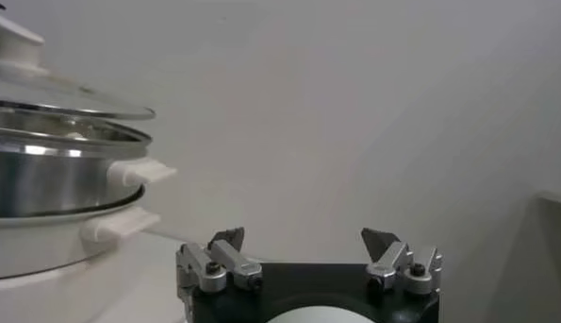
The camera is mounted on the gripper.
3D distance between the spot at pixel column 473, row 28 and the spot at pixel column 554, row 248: 46.3 cm
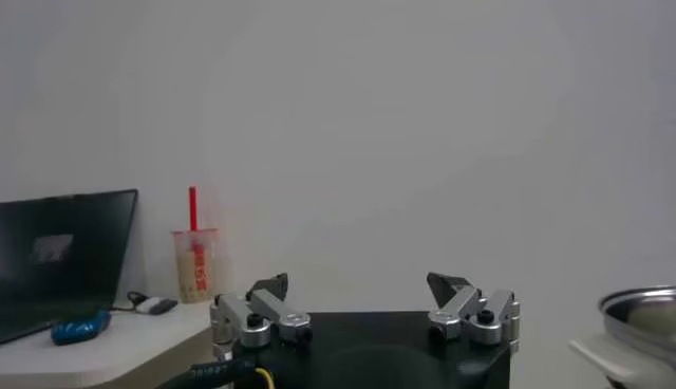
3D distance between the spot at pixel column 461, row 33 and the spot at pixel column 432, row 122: 17.6 cm
